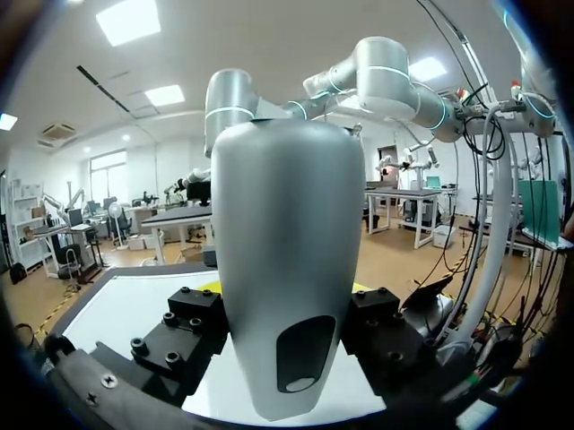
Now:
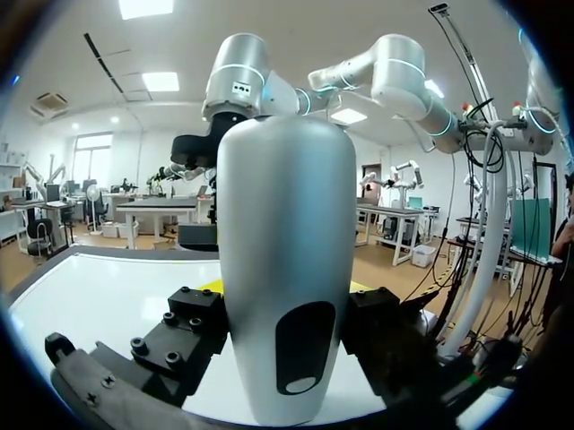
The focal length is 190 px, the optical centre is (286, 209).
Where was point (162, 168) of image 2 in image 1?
[181, 180]
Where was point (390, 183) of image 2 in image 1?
[405, 165]
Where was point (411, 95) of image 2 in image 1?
[395, 102]
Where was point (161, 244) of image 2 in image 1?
[189, 250]
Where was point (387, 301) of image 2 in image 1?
on the gripper
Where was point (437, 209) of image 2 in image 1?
[455, 186]
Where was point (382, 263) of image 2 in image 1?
[404, 247]
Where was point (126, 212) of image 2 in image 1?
[152, 227]
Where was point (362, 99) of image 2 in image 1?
hidden
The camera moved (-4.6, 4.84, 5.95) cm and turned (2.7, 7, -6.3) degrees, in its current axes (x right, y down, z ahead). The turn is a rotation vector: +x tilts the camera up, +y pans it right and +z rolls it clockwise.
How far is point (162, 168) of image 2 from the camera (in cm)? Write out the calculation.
Match in image 1: (181, 180)
Lens distortion: too large to triangulate
Depth ≈ 142.8 cm
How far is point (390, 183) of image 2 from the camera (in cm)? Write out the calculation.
Match in image 1: (405, 165)
Lens distortion: too large to triangulate
Depth ≈ 276.2 cm
